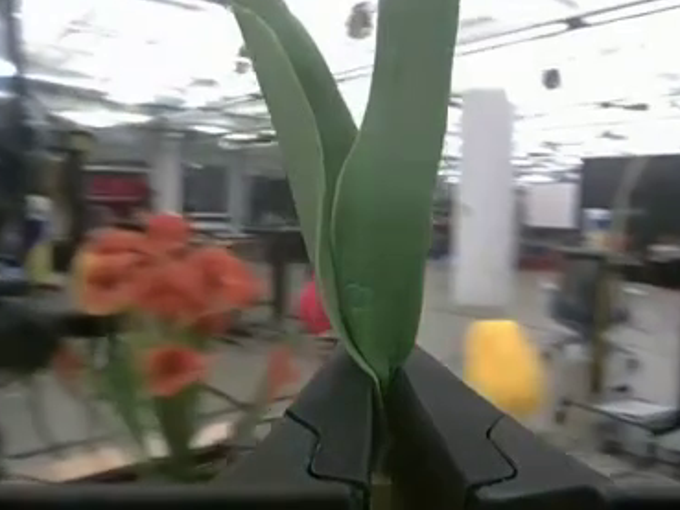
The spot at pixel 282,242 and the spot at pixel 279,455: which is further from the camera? the spot at pixel 282,242
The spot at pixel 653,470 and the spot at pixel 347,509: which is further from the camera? the spot at pixel 653,470
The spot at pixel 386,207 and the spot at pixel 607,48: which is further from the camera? the spot at pixel 607,48
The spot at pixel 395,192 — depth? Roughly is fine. 10 cm
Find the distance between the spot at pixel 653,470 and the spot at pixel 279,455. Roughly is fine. 320 cm
